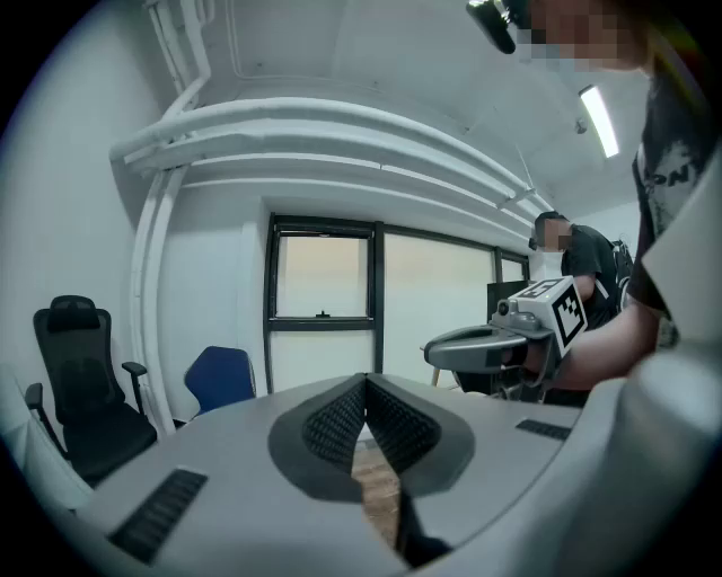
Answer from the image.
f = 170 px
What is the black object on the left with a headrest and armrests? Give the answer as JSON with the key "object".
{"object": "office chair"}
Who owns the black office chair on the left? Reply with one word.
Unknown
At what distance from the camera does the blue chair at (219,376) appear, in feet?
About 2.2 ft
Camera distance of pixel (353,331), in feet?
About 4.6 ft
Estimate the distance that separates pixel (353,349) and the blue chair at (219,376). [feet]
About 3.3 ft
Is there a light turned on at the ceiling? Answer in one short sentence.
Yes, a bright light is on at the ceiling.
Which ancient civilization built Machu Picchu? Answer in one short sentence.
The Inca built Machu Picchu.
